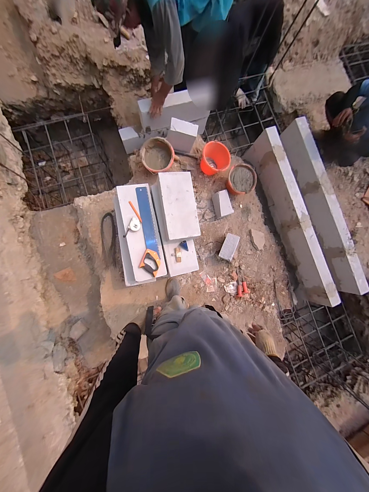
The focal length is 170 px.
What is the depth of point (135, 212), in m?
1.040
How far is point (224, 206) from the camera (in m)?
1.349
